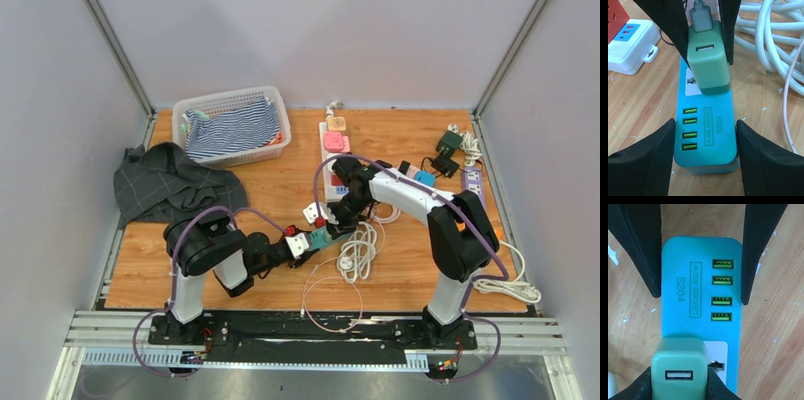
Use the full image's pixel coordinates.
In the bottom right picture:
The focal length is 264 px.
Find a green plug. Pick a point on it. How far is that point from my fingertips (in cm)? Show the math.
Where the fingertips would meet: pixel (680, 373), depth ≈ 14.9 cm
Green plug: pixel (679, 376), depth ≈ 11.8 cm
Forward = object depth - fingertip depth = 11.8 - 14.9 = -3.1 cm
Right of the fingertips ≈ 0.1 cm
Down from the fingertips ≈ -0.2 cm
Distance = √(forward² + right² + down²) = √((-3.1)² + 0.1² + (-0.2)²) = 3.1 cm
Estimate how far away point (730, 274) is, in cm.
14.9
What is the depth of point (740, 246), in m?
0.146
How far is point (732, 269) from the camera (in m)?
0.148
